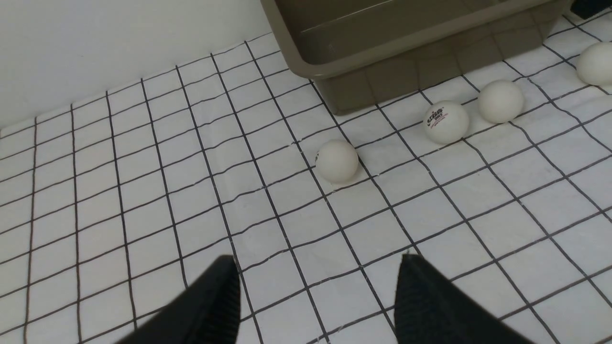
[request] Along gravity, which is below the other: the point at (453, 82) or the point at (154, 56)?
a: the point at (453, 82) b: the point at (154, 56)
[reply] a
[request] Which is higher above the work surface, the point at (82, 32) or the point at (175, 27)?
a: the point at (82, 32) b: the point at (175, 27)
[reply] a
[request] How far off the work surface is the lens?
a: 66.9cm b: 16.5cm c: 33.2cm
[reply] c
